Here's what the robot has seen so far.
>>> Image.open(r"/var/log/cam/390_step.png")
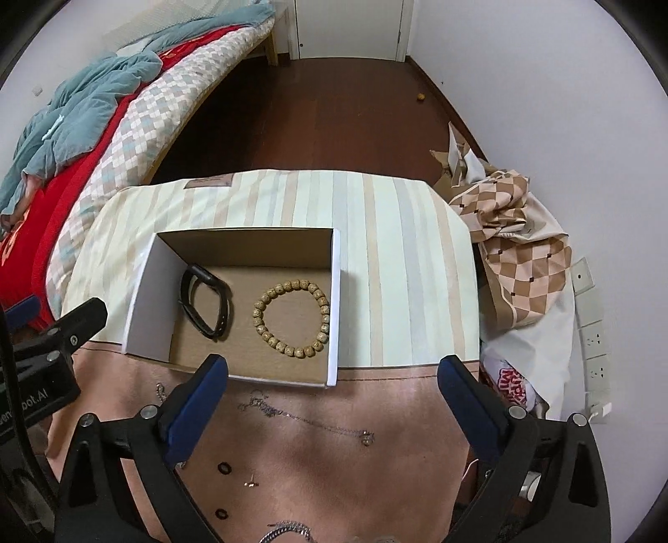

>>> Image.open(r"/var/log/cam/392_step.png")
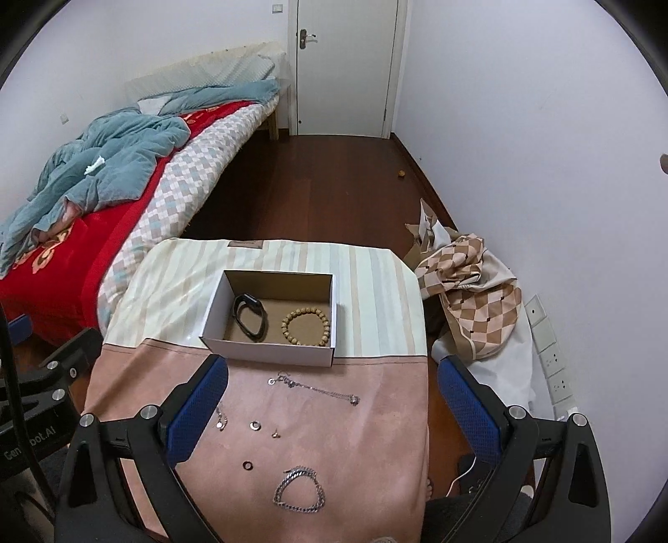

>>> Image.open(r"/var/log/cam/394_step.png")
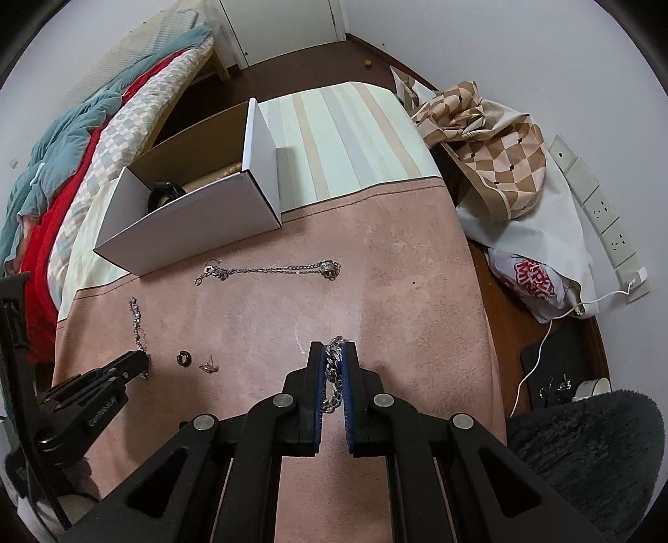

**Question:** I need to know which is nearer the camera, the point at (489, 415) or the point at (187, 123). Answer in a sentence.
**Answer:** The closer one is the point at (489, 415).

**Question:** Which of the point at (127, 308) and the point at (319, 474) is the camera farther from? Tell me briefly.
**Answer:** The point at (127, 308), by depth.

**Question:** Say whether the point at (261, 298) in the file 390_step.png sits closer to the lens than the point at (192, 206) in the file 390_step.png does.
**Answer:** yes

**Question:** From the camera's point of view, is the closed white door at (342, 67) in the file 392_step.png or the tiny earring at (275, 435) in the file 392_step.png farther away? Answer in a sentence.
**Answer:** The more distant is the closed white door.

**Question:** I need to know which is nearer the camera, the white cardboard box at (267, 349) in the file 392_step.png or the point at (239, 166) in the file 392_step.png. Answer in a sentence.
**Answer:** It's the white cardboard box at (267, 349) in the file 392_step.png.

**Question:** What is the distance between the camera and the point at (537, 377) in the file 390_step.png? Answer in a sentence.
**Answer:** It's roughly 42.3 centimeters from the lens.

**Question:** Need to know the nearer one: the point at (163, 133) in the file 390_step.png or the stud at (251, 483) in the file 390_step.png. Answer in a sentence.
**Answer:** Pretty sure it's the stud at (251, 483) in the file 390_step.png.

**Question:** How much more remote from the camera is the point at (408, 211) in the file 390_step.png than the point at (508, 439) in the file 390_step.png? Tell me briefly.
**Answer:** 22.8 centimeters behind.

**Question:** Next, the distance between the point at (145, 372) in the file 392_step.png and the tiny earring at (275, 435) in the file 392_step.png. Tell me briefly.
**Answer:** roughly 23.7 centimeters

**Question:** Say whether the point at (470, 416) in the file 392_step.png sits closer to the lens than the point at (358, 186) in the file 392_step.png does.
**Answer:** yes

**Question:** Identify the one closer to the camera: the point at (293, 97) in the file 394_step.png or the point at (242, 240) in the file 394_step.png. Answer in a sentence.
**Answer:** It's the point at (242, 240) in the file 394_step.png.

